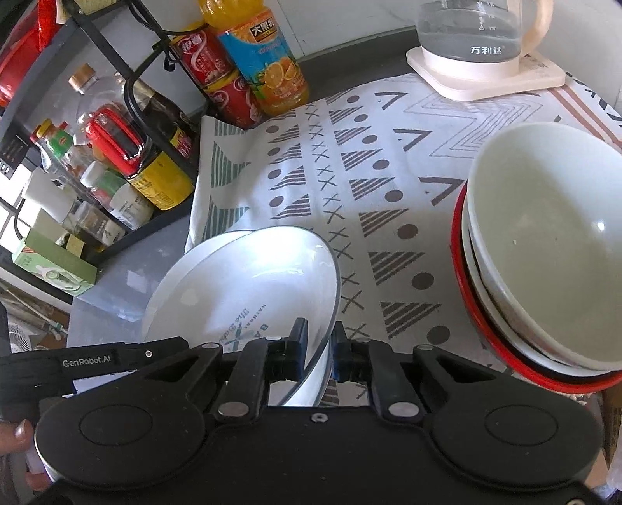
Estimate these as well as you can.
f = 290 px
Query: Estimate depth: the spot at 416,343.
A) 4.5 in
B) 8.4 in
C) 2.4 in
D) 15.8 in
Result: B
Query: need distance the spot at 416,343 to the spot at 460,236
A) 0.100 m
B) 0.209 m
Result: A
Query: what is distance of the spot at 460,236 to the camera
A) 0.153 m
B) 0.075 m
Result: A
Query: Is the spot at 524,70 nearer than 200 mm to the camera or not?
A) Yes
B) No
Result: B
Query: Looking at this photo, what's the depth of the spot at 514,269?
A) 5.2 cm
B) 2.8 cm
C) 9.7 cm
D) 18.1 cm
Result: D
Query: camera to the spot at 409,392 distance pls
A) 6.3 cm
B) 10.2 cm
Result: A
